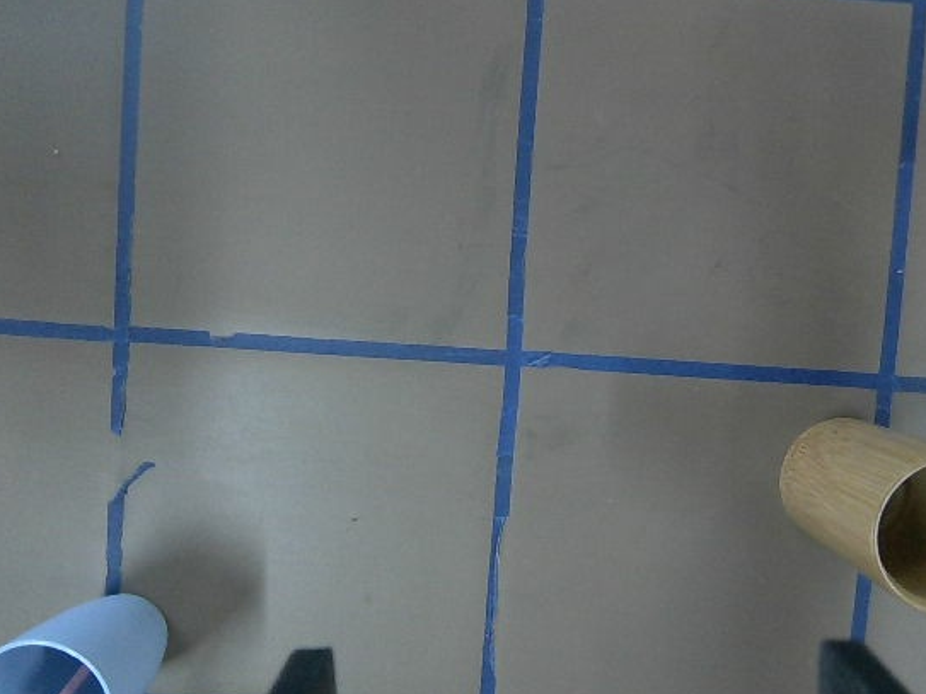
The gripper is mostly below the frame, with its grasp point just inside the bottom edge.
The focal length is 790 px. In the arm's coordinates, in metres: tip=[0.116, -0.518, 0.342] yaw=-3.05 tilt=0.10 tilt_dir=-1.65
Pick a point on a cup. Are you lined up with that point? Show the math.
Cup: at (55, 682)
Spot straight below the gripper: (526, 457)
Gap right in the image: about -0.288 m
Gap up in the image: about -0.126 m
Image right, in the arm's axes = (cos(yaw), sin(yaw)) = (cos(-3.05), sin(-3.05)) = (-0.996, -0.091)
Image up, in the arm's axes = (-sin(yaw), cos(yaw)) = (0.091, -0.996)
Move = gap right * image right + gap up * image up = -0.288 * (-0.996, -0.091) + (-0.126) * (0.091, -0.996) = (0.275, 0.152) m
Goal = tip + move = (0.116, -0.518) + (0.275, 0.152) = (0.391, -0.366) m
Distance to move = sqrt(0.275^2 + 0.152^2) = 0.314 m
Lined up (within 0.02 m)? 0.314 >= 0.02, so no
